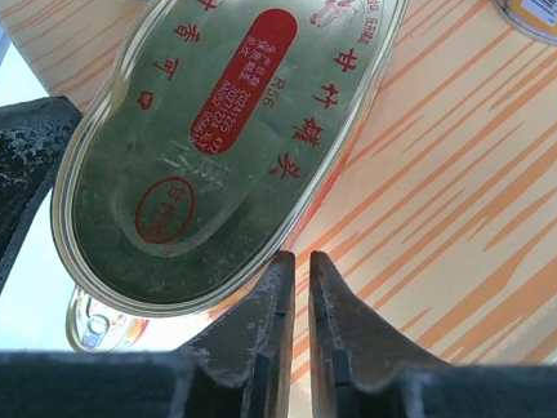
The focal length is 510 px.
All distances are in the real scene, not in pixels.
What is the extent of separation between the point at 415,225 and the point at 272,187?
56mm

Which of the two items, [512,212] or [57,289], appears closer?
[512,212]

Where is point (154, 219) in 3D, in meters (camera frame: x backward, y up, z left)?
(-0.142, -0.003, 0.034)

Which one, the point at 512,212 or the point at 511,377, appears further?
the point at 512,212

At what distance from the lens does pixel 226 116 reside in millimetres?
147

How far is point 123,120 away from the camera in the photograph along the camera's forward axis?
0.15 m

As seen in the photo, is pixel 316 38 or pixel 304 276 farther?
pixel 304 276

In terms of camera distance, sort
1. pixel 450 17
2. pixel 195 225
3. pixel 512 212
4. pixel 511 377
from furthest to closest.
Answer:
pixel 450 17 > pixel 512 212 > pixel 195 225 > pixel 511 377

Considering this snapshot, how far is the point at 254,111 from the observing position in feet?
0.48

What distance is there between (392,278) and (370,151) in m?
0.04

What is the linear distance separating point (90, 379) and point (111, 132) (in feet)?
0.40

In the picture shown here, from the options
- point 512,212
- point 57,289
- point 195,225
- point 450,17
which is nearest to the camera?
point 195,225

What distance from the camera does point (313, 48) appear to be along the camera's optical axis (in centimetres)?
14.8

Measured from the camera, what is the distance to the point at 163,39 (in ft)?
0.50

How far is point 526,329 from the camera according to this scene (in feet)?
0.50

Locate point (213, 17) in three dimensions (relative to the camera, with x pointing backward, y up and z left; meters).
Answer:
(-0.153, 0.058, 0.020)

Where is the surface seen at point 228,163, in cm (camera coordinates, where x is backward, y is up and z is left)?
(-14.4, 1.3, 1.4)

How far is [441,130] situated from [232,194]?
0.263 ft

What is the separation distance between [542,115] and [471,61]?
0.03m

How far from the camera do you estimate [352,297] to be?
105 mm

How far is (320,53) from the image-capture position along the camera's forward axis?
0.483ft

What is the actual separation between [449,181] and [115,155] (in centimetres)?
10.7

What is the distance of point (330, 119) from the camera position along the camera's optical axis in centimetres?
14.3
